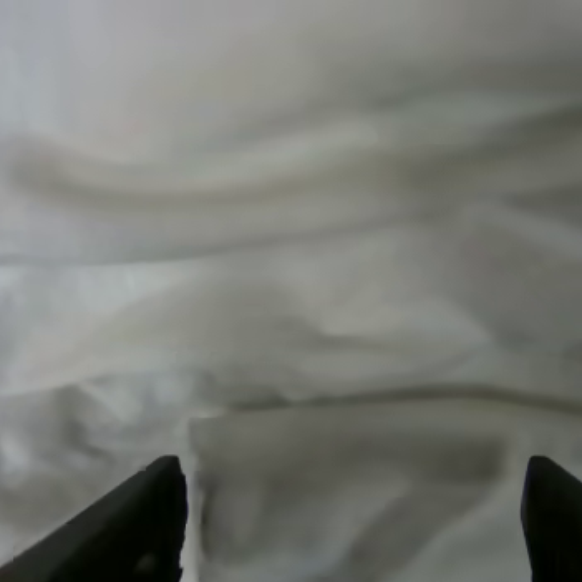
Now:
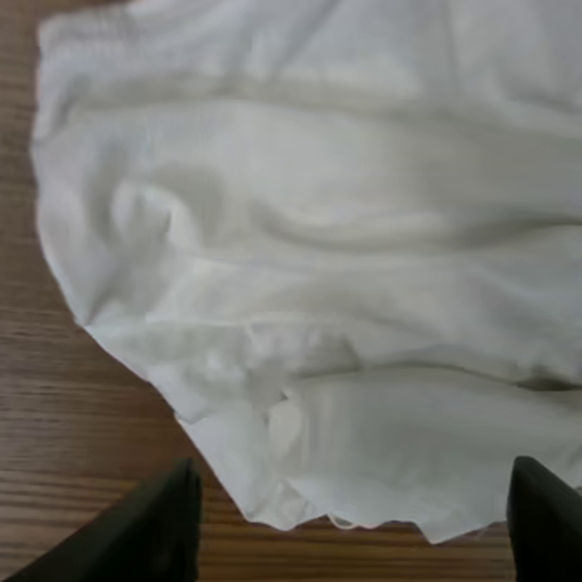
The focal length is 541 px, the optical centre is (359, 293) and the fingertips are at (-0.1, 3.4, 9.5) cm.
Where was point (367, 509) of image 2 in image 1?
out of view
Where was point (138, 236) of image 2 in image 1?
out of view
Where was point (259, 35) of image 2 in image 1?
out of view
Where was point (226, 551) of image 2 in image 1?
out of view
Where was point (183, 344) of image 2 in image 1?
out of view
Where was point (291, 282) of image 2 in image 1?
[143, 291]
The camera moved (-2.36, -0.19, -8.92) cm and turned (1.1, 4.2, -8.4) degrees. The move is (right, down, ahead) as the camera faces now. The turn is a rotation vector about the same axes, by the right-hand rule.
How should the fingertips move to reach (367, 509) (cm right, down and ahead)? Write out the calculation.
Match in image 1: out of view, so can't triangulate
Depth by eye ≈ 22.0 cm
Right of the camera = (x - centre x) · depth / focal length = (367 - 359) · 22.0 / 541 = 0.3 cm
Down from the camera = (y - centre y) · depth / focal length = (509 - 293) · 22.0 / 541 = 8.8 cm
From the fingertips = (right, down, depth) - fingertips = (0.3, 8.8, 22.0) - (-0.1, 3.4, 9.5) = (0.4, 5.4, 12.5) cm
Would closing now pinch that exact spot? no
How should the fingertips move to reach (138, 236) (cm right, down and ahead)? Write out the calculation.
Match in image 1: out of view, so can't triangulate
Depth by eye ≈ 17.7 cm
Right of the camera = (x - centre x) · depth / focal length = (138 - 359) · 17.7 / 541 = -7.2 cm
Down from the camera = (y - centre y) · depth / focal length = (236 - 293) · 17.7 / 541 = -1.9 cm
From the fingertips = (right, down, depth) - fingertips = (-7.2, -1.9, 17.7) - (-0.1, 3.4, 9.5) = (-7.1, -5.3, 8.2) cm
Would closing now pinch that exact spot? no
